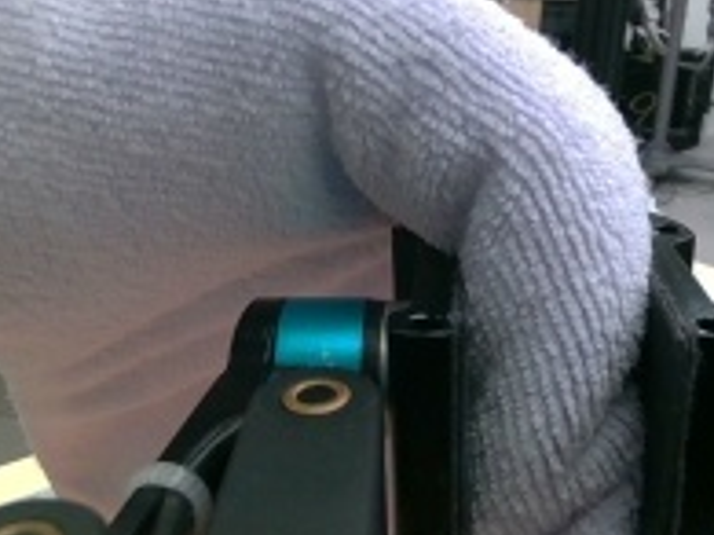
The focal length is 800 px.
From where the picture was taken, point <503, 163> is about 0.082 m away.
The distance between the camera and point <697, 188> comes out to 3.474 m.
The estimated distance from point <708, 5> to point <294, 430> is 4.351 m.
The distance between the lens and point <364, 56> is 0.086 m.
By my estimate, point <708, 5> is 3.798 m from the camera.
